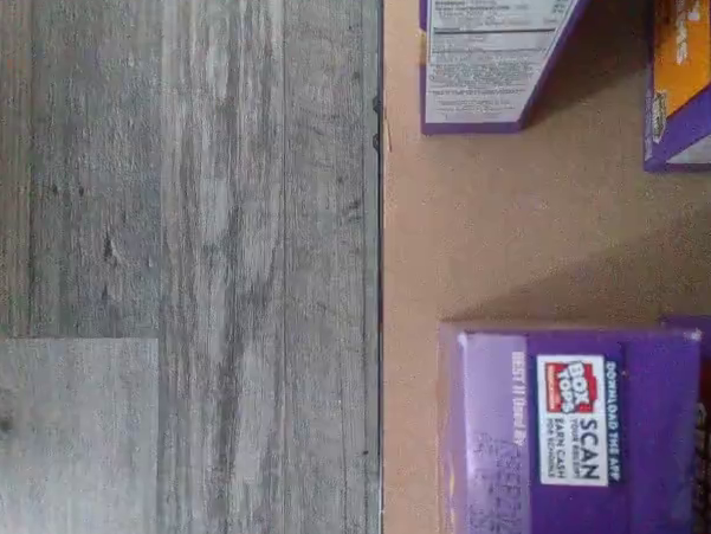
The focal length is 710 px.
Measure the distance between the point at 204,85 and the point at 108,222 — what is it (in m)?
0.100

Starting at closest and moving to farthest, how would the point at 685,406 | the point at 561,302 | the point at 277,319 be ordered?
the point at 685,406, the point at 561,302, the point at 277,319

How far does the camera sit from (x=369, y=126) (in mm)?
423

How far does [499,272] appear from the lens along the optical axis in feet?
1.120

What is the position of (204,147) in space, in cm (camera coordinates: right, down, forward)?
(-9.1, -7.2, 43.0)

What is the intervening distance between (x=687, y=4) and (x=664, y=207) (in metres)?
0.094

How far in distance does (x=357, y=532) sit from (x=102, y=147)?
27.3 cm

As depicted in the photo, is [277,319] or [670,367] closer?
[670,367]

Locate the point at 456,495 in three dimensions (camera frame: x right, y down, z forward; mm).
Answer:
(24, 55, 173)

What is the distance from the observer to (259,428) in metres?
0.416

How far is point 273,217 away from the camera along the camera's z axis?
1.392 feet

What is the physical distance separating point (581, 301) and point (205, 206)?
223mm

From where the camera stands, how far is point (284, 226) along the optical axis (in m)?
0.423

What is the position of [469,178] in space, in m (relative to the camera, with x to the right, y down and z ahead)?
(0.055, -0.043, 0.346)

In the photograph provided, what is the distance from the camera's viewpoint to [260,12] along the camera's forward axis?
1.418 ft

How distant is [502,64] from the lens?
249 mm

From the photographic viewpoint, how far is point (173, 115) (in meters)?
0.433

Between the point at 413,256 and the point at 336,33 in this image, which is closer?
the point at 413,256

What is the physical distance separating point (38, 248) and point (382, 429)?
241mm

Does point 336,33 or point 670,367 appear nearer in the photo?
point 670,367

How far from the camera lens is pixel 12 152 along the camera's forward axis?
44.1 centimetres

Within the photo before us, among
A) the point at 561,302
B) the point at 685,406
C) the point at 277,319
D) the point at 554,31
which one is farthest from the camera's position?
the point at 277,319
